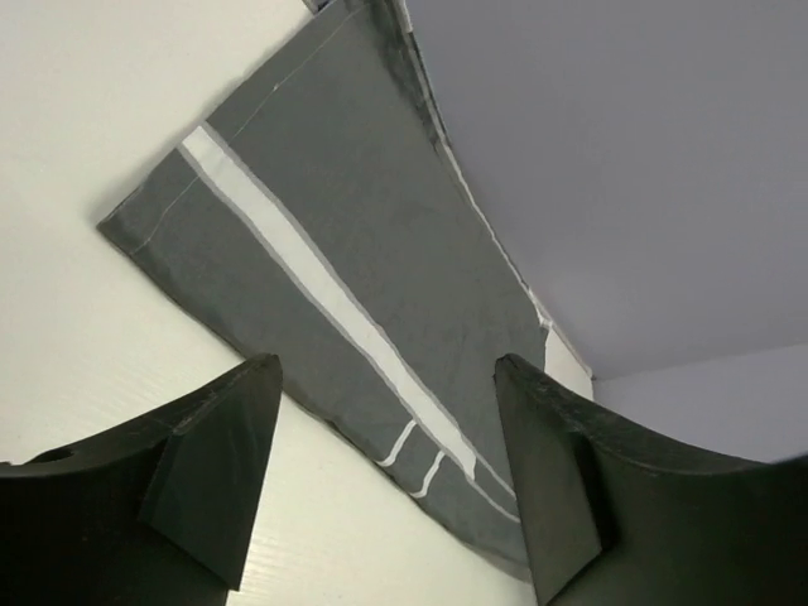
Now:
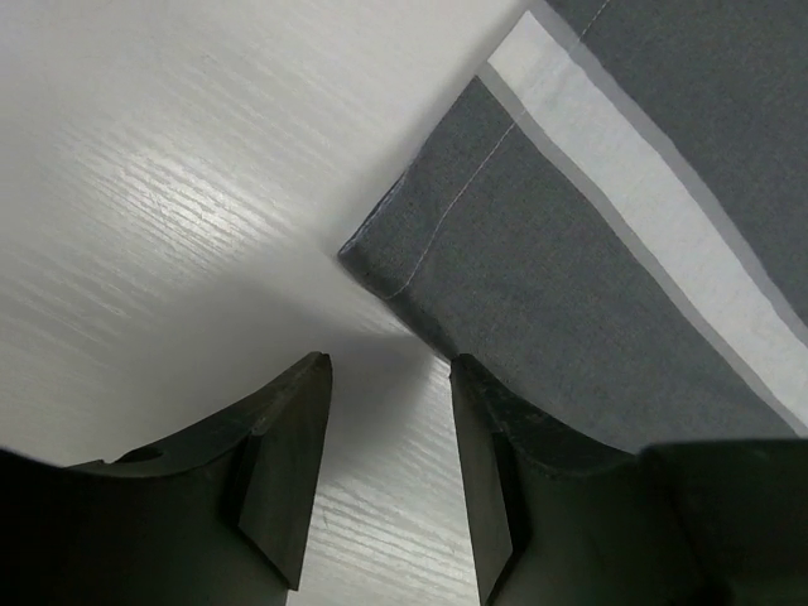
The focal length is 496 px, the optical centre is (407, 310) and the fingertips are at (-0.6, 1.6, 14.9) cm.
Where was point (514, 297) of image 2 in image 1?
[208, 264]
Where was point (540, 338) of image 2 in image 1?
[226, 288]
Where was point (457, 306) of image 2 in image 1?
[177, 261]
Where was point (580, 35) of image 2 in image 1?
[227, 143]
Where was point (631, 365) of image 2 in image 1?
[278, 312]
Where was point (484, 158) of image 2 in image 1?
[183, 189]
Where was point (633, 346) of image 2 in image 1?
[276, 301]
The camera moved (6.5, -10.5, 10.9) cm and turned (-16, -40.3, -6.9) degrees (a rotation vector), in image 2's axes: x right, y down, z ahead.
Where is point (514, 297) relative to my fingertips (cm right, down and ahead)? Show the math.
Match in image 1: (208, 264)
Lens distortion: small
With the camera's turn undone = (208, 264) rotated by (16, 40.3, 6.9) degrees = (590, 110)
Parallax in y = 110 - 297 = -187 px
Pixels from centre = 110 - 310 = -200 px
Depth = (focal length · move down - pixels from centre · move ahead) / parallax = (496 · (-10.5) - (-200) · 10.9) / (-187) = (-5208 - (-2180)) / (-187) = -3028 / (-187) = 16.2 cm
Right of the camera = (x - centre x) · depth / focal length = (514 - 407) · 16.2 / 496 = 3.5 cm
Down from the camera = (y - centre y) · depth / focal length = (297 - 310) · 16.2 / 496 = -0.4 cm
Offset = (right, down, depth) - fingertips = (3.5, -0.4, 16.2) - (-0.6, 1.6, 14.9) = (4.1, -2.0, 1.3) cm
If I closed now, would that point be between the fingertips? no
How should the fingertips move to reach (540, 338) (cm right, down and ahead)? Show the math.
Match in image 1: (226, 288)
Lens distortion: small
With the camera's turn undone = (226, 288) rotated by (16, 40.3, 6.9) degrees = (606, 137)
Parallax in y = 137 - 338 = -201 px
Pixels from centre = 137 - 310 = -173 px
Depth = (focal length · move down - pixels from centre · move ahead) / parallax = (496 · (-10.5) - (-173) · 10.9) / (-201) = (-5208 - (-1885.7)) / (-201) = -3322.3 / (-201) = 16.5 cm
Right of the camera = (x - centre x) · depth / focal length = (540 - 407) · 16.5 / 496 = 4.4 cm
Down from the camera = (y - centre y) · depth / focal length = (338 - 310) · 16.5 / 496 = 0.9 cm
Offset = (right, down, depth) - fingertips = (4.4, 0.9, 16.5) - (-0.6, 1.6, 14.9) = (5.0, -0.7, 1.6) cm
If I closed now, would that point be between the fingertips? no
